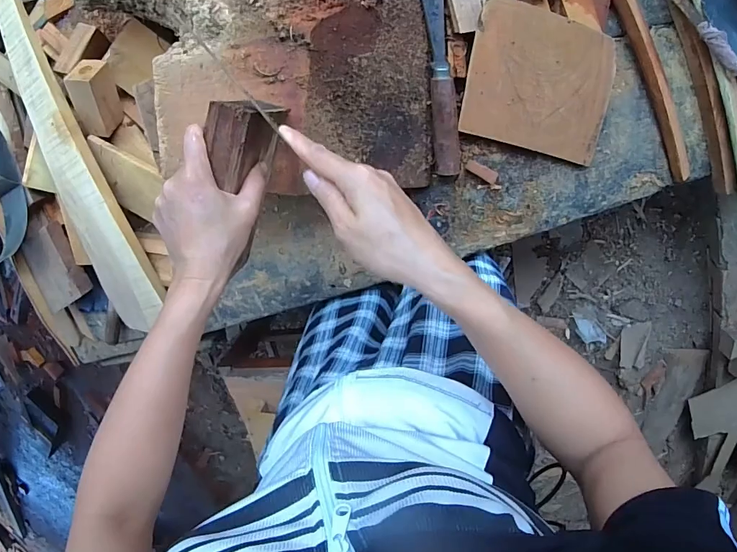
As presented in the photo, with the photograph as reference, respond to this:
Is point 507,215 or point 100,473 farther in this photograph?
point 507,215

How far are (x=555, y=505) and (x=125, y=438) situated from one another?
0.473 meters

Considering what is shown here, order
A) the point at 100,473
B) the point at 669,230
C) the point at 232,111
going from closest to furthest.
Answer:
the point at 100,473 → the point at 232,111 → the point at 669,230

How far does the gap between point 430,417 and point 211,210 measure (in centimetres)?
25.0

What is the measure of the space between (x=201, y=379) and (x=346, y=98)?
1389mm

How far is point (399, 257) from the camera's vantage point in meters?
0.300

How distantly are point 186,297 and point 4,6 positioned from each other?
21.68 inches

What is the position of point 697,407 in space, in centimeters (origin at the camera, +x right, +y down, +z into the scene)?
(124.5, 48.3, 125.5)

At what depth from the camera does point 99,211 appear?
560mm

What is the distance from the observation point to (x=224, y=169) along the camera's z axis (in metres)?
0.339

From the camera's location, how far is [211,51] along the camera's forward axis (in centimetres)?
39.4

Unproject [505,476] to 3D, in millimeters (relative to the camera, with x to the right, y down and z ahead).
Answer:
(115, 160, 320)

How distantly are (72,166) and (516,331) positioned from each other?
60.2cm

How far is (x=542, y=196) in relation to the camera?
576 millimetres

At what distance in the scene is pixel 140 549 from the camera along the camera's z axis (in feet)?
0.833

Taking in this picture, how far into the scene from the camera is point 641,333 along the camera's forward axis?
4.217ft

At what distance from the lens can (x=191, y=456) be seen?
69.50 inches

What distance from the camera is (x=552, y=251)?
3.968 ft

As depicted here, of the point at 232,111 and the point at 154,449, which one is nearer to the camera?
the point at 154,449

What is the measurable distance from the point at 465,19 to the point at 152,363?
49.9 cm

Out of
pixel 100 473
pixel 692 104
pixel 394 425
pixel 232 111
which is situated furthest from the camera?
pixel 692 104

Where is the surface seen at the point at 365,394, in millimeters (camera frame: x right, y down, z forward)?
(-1, 106, 386)

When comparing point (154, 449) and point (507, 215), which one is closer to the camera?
point (154, 449)
